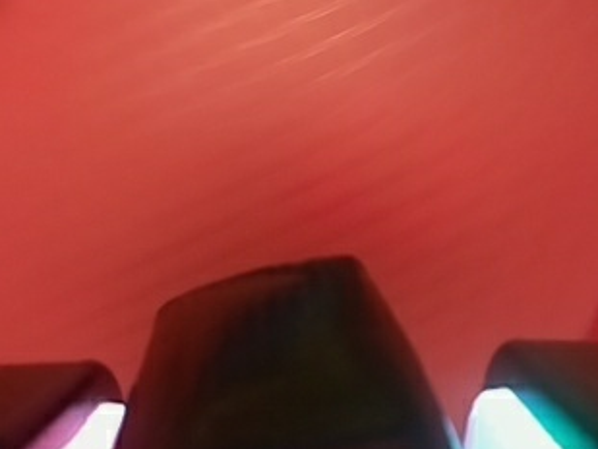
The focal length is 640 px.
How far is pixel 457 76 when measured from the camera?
176mm

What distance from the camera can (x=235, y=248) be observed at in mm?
182

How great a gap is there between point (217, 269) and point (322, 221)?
3.3cm

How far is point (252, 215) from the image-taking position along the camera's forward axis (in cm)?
18.0

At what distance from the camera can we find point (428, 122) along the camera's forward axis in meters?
0.179

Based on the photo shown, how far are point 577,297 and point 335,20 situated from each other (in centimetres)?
10.8

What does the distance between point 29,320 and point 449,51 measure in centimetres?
14.1

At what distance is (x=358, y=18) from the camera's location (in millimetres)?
171

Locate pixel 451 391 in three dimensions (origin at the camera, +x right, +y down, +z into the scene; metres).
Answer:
(0.046, 0.050, 0.196)

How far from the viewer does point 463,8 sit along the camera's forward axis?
6.79 inches

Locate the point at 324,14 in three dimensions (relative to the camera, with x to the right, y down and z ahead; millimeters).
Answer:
(7, -57, 170)

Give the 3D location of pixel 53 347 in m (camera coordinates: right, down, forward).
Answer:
(-0.071, 0.036, 0.184)

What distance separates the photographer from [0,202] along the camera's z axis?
0.571 feet

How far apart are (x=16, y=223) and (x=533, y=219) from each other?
0.483 feet

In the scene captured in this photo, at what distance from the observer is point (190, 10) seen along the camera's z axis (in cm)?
16.7

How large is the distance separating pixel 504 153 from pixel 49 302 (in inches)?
5.37

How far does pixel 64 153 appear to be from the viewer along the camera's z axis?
0.172 meters

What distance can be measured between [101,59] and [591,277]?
0.504ft
